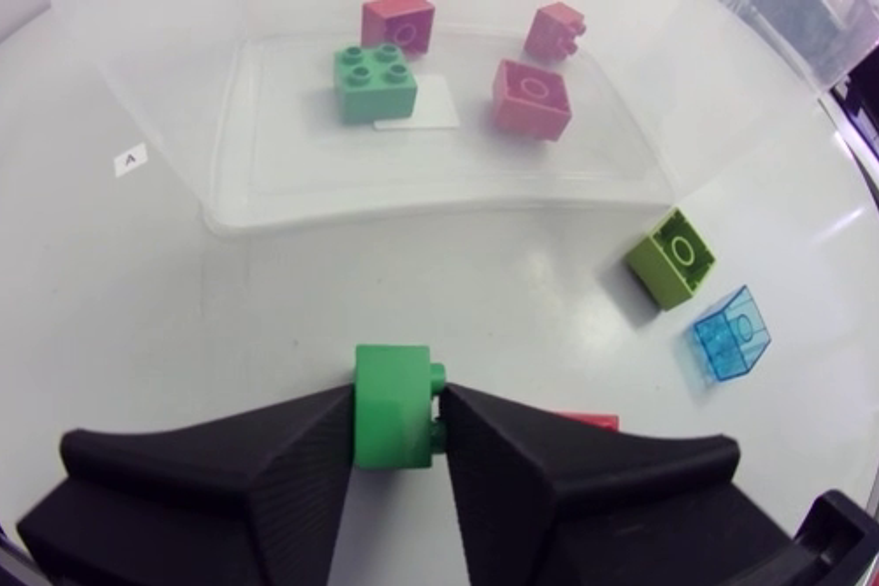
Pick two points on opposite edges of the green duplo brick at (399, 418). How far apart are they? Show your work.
Actual span: about 3.3 cm
Endpoints: (399, 346), (399, 469)
Span in the image = 469 - 346 = 123 px
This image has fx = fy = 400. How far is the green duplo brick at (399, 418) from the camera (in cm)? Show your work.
Distance = focal length * actual span / span in the image = 400 * 3.3 / 123 = 10.7 cm
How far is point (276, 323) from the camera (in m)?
0.132
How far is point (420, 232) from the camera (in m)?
0.150
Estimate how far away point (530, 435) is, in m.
0.061
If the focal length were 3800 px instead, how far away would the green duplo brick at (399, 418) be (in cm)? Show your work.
Distance = focal length * actual span / span in the image = 3800 * 3.3 / 123 = 102.0 cm
